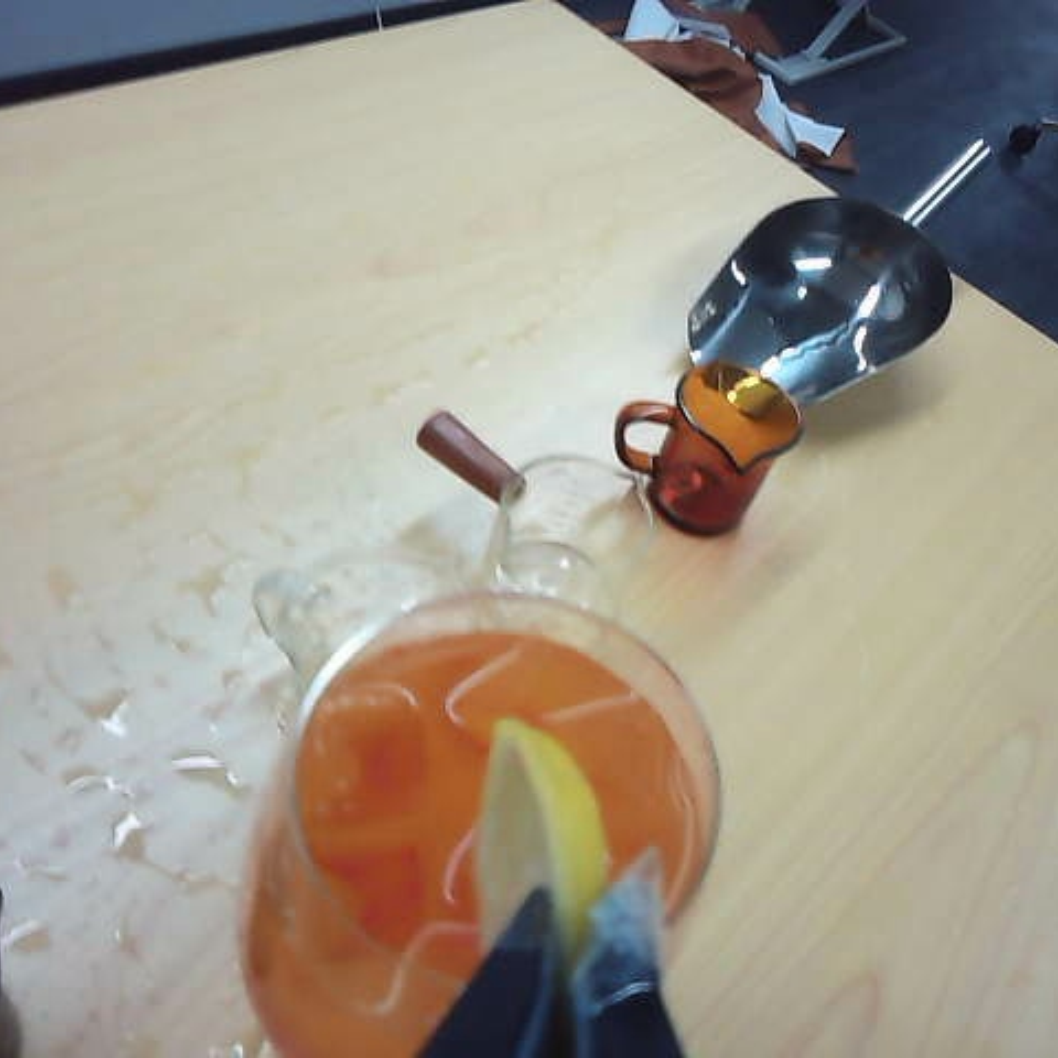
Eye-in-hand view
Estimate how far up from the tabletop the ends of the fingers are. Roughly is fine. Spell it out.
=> Twenty-four centimetres
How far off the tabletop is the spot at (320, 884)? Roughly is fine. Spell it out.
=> Nineteen centimetres
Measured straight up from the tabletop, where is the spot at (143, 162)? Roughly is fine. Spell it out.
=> Zero centimetres
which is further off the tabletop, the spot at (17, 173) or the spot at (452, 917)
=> The spot at (452, 917)
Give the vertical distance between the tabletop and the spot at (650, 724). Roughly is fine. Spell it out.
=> Nineteen centimetres
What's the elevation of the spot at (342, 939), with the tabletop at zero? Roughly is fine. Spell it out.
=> Eighteen centimetres
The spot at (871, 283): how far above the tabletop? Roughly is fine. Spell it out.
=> Three centimetres
